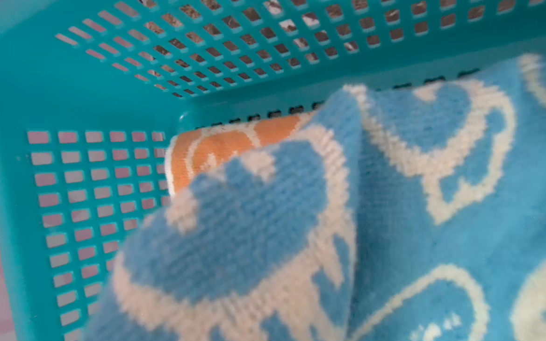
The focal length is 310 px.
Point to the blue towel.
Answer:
(482, 261)

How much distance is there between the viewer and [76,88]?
184 mm

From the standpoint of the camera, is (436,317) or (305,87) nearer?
(436,317)

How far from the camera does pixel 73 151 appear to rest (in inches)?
7.38

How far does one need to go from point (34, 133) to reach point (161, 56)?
0.265 ft

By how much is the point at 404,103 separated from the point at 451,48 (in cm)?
10.3

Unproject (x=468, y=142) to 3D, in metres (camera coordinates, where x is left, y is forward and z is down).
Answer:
(-0.048, 0.076, -0.006)

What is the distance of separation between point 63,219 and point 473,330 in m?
0.202

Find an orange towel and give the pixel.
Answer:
(234, 144)

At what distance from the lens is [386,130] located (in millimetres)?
72

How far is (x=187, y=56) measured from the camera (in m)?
0.169

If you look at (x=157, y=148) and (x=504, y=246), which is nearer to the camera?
(x=504, y=246)

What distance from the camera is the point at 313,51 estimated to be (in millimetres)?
162

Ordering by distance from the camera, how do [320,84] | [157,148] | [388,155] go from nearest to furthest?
[388,155] < [320,84] < [157,148]

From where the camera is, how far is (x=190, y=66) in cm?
18.2

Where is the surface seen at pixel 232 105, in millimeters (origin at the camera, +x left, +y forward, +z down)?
(27, 216, -39)

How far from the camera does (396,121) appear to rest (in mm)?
73

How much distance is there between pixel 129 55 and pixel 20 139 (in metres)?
0.069

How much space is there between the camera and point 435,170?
0.076m
